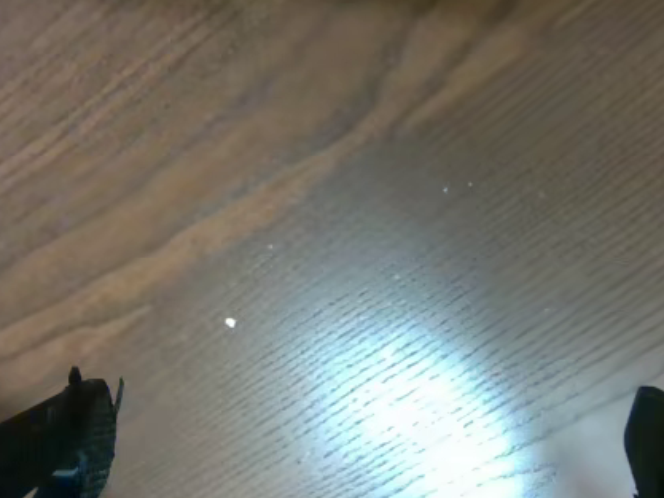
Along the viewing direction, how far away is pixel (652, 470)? 84 millimeters
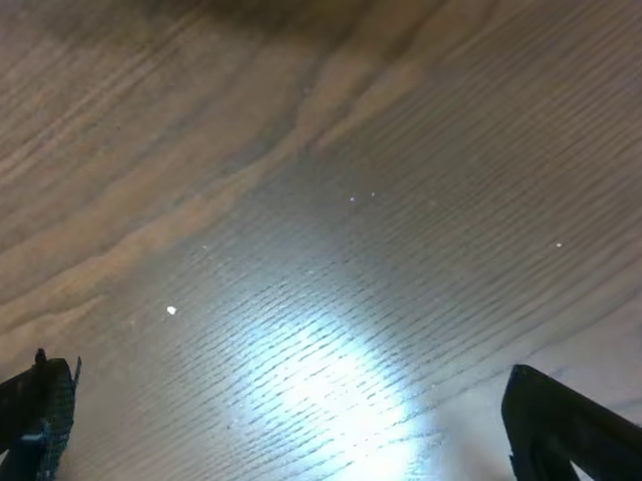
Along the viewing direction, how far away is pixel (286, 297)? 236 millimeters
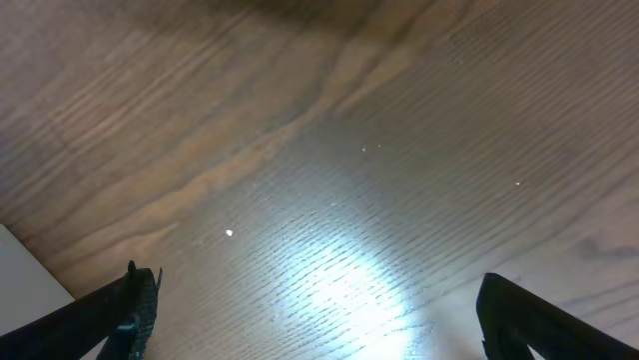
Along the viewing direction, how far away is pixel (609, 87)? 213 millimeters
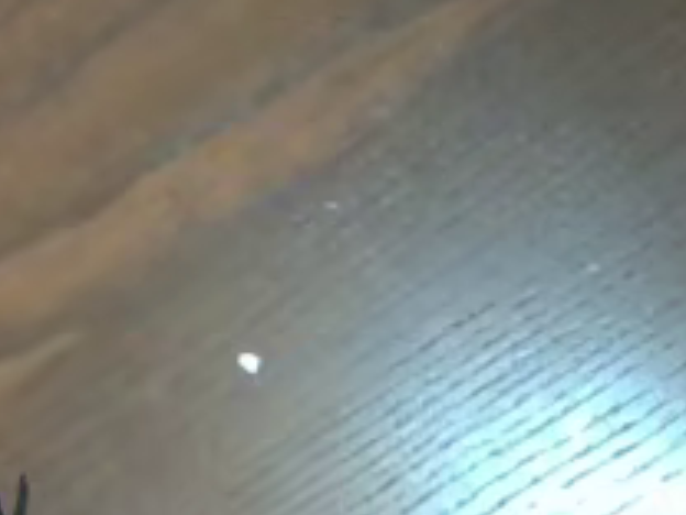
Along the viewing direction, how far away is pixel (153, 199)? 242 millimeters
